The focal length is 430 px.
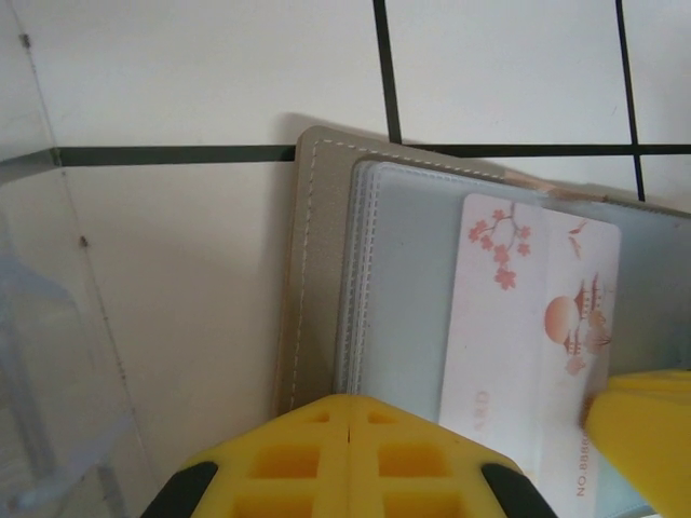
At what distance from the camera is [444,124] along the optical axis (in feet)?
0.387

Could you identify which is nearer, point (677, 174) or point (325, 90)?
point (325, 90)

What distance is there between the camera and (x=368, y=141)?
0.101 meters

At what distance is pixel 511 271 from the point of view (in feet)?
0.352

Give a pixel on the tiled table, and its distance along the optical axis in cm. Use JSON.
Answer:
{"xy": [194, 76], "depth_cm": 9.2}

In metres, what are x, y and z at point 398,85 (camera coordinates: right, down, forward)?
(0.015, -0.047, 0.113)

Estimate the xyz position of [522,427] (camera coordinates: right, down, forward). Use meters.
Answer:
(0.046, 0.043, 0.109)

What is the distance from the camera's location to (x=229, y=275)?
0.094m

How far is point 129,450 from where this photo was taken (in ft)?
0.274

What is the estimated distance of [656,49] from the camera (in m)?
0.158

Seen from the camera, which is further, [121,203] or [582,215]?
[582,215]

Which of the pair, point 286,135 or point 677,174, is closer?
point 286,135

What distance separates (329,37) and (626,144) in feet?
0.369

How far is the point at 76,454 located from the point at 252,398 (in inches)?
1.33

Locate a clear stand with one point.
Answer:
(43, 324)

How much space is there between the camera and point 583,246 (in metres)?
0.117

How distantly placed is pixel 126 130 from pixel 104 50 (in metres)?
0.017

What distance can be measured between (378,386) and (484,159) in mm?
72

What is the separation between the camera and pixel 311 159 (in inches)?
3.75

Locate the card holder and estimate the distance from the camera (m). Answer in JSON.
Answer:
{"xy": [319, 281], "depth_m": 0.095}
